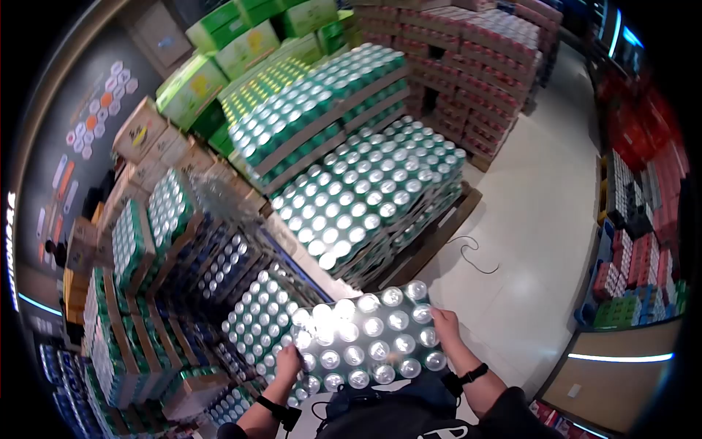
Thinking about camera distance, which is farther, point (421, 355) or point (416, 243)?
point (416, 243)

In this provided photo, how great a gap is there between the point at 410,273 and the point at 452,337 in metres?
0.908

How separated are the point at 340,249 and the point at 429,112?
4.622ft

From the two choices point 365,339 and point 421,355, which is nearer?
point 421,355

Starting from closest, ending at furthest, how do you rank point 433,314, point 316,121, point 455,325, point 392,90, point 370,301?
point 455,325, point 433,314, point 370,301, point 316,121, point 392,90

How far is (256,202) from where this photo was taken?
149.0 cm

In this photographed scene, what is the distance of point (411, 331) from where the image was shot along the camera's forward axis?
0.524m

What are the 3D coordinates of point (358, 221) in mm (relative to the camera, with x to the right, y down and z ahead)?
(21, -25, 775)

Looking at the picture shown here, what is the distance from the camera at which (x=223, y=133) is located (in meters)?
1.149

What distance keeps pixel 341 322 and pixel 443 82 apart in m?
1.481

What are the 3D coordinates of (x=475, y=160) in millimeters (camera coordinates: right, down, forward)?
(949, -529, 1509)

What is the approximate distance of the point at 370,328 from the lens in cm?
54.9

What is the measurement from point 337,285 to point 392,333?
1.005 metres

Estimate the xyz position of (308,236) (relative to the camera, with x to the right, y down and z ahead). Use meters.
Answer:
(-0.155, 0.025, 0.784)

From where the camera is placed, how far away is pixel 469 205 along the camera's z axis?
1420mm

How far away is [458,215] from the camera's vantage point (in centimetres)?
140.1

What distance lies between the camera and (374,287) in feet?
4.263

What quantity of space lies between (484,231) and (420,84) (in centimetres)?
115.5

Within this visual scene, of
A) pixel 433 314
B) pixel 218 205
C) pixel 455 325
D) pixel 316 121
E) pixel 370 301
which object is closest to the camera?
pixel 455 325

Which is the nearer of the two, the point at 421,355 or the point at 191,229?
the point at 421,355

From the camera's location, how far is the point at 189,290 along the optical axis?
3.051 ft

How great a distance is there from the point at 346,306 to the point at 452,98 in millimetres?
1450

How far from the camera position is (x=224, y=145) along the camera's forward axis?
1258 mm
